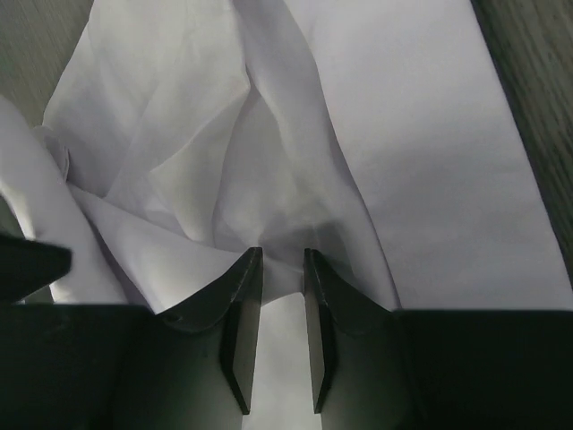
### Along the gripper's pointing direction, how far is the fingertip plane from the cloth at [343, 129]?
2.1cm ahead.

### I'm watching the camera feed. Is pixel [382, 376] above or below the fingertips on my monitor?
In the photo, pixel [382, 376] is below the fingertips.

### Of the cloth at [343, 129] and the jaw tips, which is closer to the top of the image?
The cloth at [343, 129] is closer to the top edge than the jaw tips.

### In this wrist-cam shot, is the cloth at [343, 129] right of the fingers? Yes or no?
Yes

